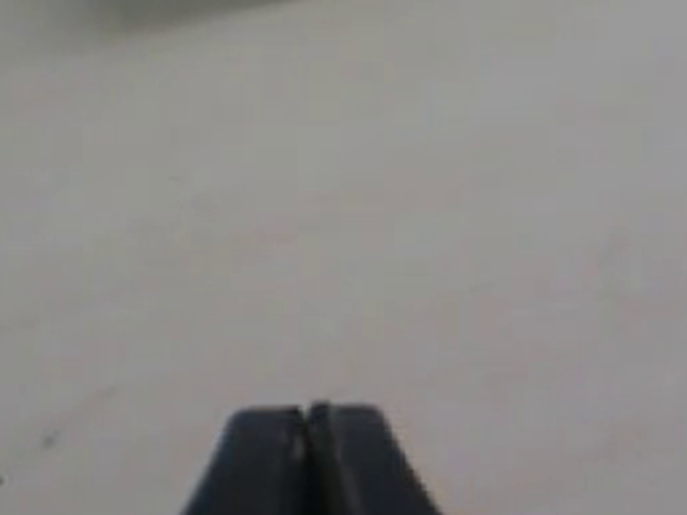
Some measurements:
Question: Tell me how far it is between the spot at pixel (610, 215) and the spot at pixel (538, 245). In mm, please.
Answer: Looks like 27 millimeters.

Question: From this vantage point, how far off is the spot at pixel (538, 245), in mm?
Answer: I'd estimate 423 millimeters.

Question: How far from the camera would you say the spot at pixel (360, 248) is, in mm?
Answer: 436 millimeters or so.

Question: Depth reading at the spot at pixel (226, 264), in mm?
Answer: About 440 millimeters.

